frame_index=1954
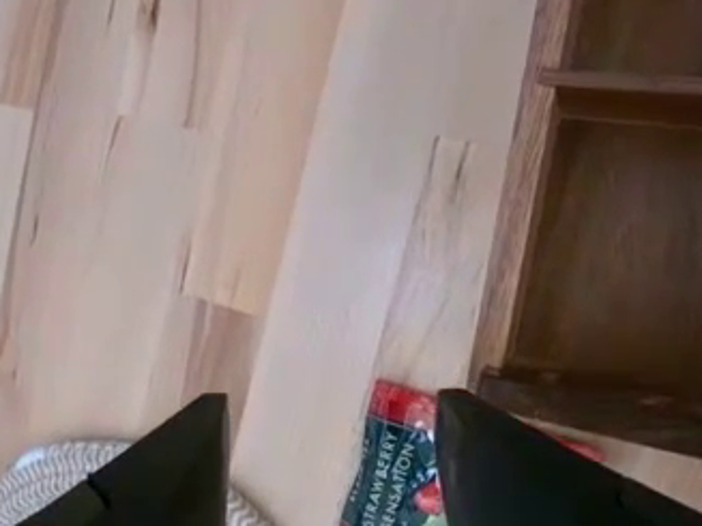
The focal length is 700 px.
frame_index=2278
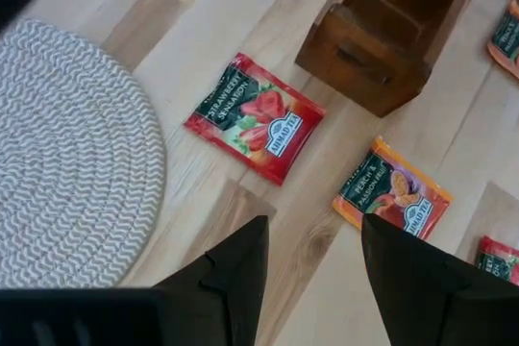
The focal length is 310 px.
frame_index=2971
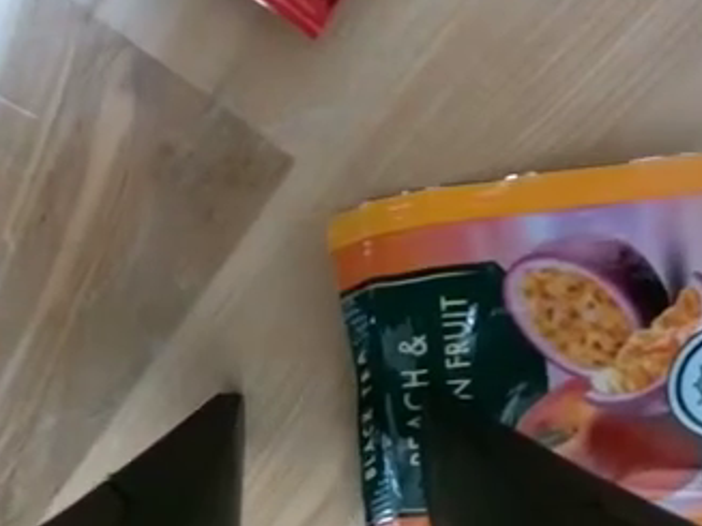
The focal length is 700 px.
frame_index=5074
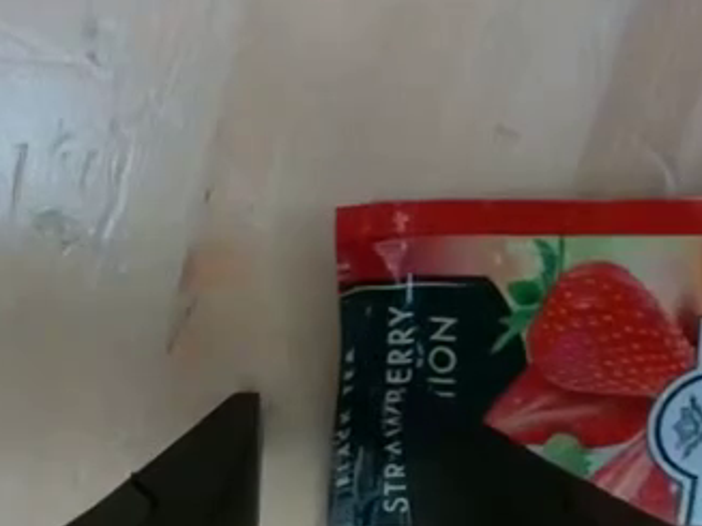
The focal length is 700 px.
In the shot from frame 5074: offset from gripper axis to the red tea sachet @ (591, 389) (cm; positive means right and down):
(+3.1, -1.4)
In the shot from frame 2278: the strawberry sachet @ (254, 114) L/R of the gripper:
left
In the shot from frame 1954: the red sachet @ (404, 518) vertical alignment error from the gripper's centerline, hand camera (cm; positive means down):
+9.5
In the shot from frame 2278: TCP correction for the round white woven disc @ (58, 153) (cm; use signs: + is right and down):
(-14.6, -0.6)
